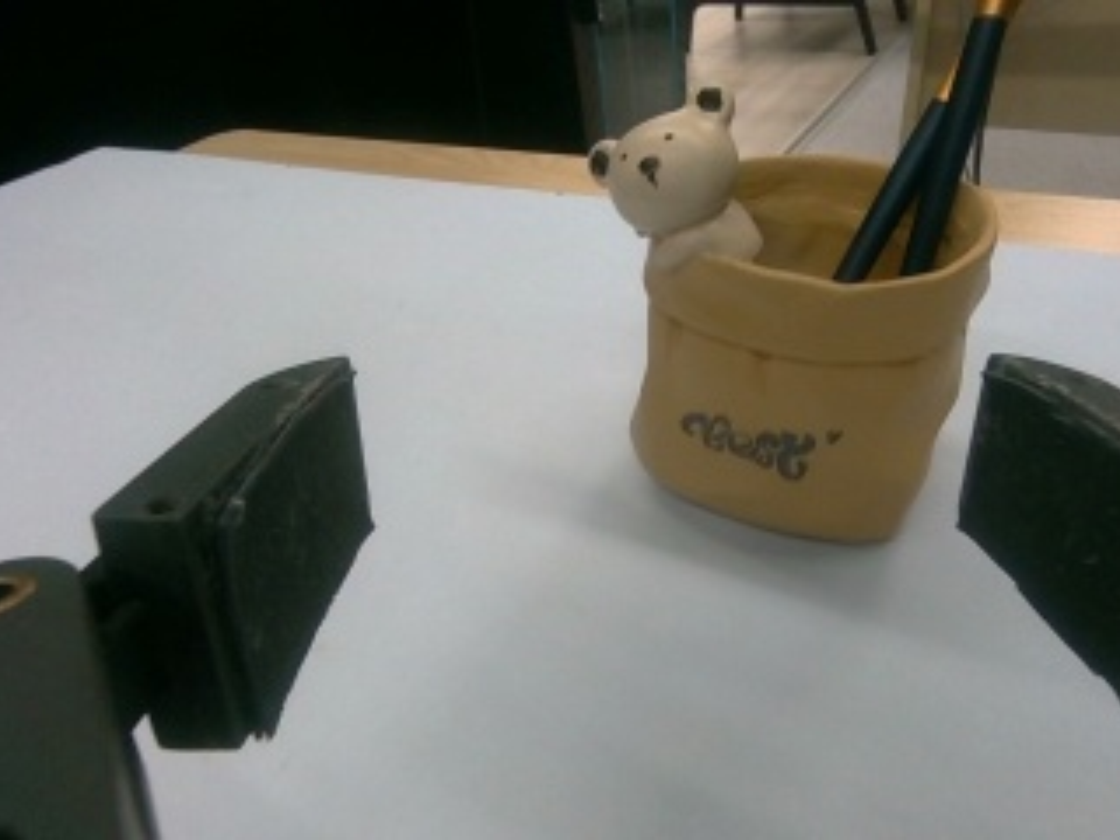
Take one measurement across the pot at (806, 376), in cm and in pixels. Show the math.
Real span ≈ 9.6 cm
Edges: (756, 522), (847, 159)
Apparent span = sqrt((847 - 756)^2 + (522 - 159)^2) = 374 px
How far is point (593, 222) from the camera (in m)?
0.365
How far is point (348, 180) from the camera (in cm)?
44.6
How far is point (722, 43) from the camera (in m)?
3.254
